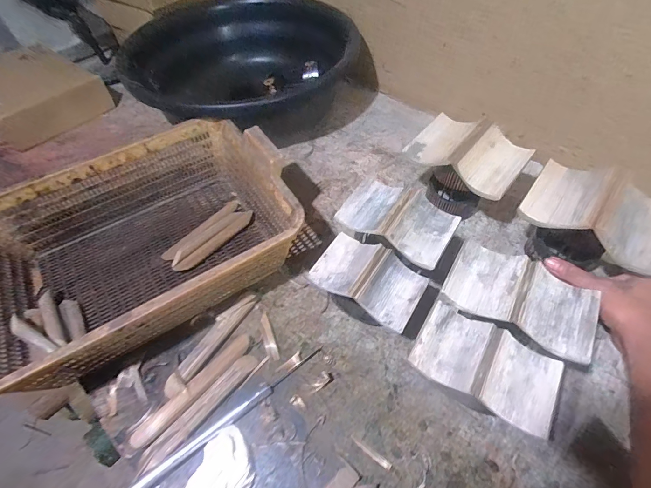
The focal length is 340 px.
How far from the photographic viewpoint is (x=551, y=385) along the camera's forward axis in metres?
0.345

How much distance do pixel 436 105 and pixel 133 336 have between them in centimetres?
67.1

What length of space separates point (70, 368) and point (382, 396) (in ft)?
1.150

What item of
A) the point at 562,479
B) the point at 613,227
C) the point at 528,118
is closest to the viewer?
the point at 562,479

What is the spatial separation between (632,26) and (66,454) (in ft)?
4.420

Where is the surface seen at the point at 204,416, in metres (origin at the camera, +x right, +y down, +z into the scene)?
(-0.135, 0.191, 0.381)

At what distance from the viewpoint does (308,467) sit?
0.360 metres

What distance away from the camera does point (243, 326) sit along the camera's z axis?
17.35 inches

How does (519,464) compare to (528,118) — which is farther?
(528,118)

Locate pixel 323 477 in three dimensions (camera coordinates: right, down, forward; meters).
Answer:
(-0.002, 0.242, 0.354)

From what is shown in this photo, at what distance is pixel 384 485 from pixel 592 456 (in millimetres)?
224

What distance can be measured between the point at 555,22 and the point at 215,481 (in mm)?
731

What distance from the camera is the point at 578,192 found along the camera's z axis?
428mm

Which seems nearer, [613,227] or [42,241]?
[613,227]

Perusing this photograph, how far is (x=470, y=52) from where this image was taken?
611 millimetres

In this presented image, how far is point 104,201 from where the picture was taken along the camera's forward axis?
0.544m

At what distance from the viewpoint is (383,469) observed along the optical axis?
14.07 inches

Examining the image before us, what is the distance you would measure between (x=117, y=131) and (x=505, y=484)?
2.904 ft

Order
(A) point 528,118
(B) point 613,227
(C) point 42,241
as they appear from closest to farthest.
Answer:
(B) point 613,227
(C) point 42,241
(A) point 528,118

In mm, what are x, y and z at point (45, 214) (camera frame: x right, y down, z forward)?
(-412, -43, 505)

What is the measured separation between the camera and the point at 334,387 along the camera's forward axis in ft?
1.339

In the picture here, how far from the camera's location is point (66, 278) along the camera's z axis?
489mm
